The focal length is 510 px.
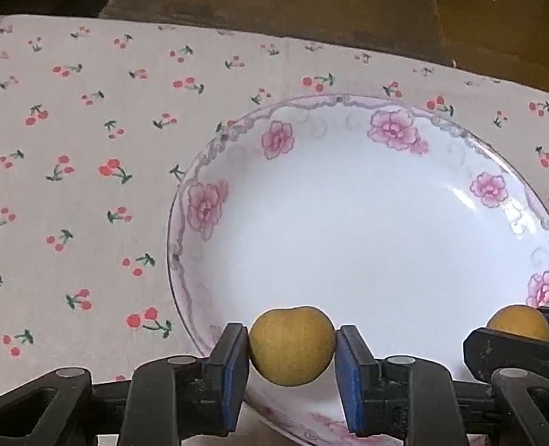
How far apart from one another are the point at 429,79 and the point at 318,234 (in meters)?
0.16

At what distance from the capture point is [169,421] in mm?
82

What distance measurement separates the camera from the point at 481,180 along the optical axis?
26.3cm

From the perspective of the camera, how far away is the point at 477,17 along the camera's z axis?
3.115ft

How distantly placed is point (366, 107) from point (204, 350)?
16.2 centimetres

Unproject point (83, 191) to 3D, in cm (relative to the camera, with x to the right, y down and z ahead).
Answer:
(-9.9, -1.6, 25.4)

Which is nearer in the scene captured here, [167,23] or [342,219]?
[342,219]

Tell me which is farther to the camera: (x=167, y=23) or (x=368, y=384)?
(x=167, y=23)

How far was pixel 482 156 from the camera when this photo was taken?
26.2 cm

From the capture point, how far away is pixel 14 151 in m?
0.26

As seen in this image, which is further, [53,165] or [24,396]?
[53,165]

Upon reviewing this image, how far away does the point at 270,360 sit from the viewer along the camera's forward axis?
14.8 centimetres

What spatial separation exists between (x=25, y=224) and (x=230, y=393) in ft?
0.56

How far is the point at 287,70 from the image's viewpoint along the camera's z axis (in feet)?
1.06

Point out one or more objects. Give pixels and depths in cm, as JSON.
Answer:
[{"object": "tan fruit", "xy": [289, 346], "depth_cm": 14.7}, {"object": "flowered plate", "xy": [366, 223], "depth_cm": 25.7}]

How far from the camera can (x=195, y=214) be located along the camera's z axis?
0.22 m

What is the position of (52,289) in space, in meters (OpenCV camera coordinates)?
(-0.102, 0.030, 0.219)

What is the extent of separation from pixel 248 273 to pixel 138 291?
1.99 inches
